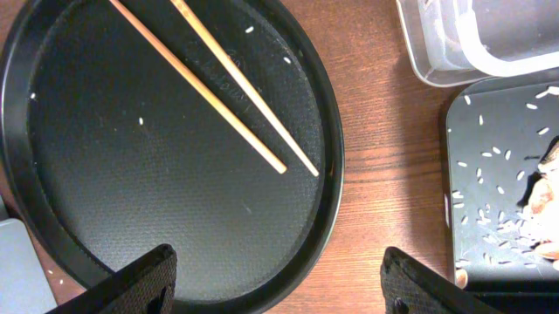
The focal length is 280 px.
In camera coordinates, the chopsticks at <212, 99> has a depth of 10 inches.
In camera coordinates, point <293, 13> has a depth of 9 inches.
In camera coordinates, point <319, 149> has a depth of 10 inches.
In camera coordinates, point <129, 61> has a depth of 11 inches.
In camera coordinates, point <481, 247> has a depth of 9 inches.
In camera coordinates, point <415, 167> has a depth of 9 inches.
